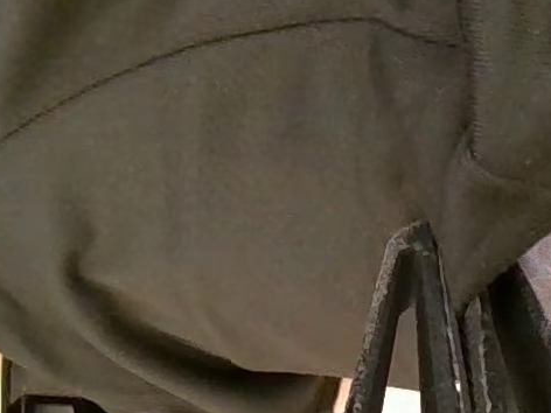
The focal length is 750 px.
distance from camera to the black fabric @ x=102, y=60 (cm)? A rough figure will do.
13 cm.

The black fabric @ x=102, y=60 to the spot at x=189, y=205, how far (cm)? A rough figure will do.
3 cm.

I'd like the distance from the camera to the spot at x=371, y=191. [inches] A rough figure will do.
5 in.

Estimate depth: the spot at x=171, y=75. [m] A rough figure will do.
0.13 m.

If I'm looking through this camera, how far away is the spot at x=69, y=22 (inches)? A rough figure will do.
5 in.

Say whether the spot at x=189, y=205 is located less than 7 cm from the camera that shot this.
Nope.

